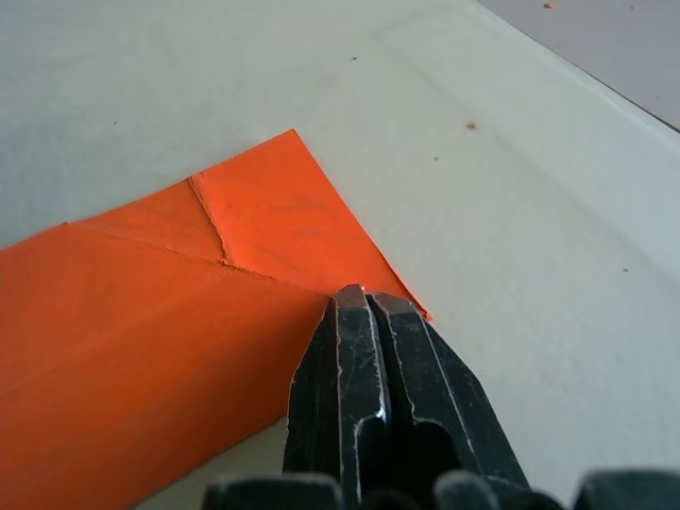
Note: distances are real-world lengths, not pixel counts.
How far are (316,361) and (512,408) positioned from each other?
53mm

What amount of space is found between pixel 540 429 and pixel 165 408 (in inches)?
3.33

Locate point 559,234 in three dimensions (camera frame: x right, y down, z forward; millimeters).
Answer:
(64, -5, 120)

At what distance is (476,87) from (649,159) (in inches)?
2.49

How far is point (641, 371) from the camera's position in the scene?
0.323ft

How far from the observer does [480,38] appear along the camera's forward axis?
0.564ft

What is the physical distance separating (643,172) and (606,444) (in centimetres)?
8.9

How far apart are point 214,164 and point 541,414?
0.12 meters

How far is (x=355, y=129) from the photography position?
14.4cm

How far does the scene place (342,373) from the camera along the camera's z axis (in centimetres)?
6.4

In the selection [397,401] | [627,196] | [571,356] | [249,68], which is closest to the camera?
[397,401]

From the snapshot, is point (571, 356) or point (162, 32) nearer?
point (571, 356)

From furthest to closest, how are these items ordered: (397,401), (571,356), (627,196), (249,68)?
1. (249,68)
2. (627,196)
3. (571,356)
4. (397,401)

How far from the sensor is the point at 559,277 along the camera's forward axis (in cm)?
11.2

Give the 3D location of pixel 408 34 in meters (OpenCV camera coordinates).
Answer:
(0.029, -0.092, 0.174)

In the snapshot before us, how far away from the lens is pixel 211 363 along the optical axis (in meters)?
0.10

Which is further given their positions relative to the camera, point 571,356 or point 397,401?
point 571,356

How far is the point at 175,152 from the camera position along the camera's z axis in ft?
0.46

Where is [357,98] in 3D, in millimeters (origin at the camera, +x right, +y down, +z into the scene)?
(6, -57, 153)

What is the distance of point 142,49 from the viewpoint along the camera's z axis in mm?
173

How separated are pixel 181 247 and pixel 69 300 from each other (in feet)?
0.10

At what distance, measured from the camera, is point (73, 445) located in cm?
9.1

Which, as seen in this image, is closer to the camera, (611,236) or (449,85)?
(611,236)
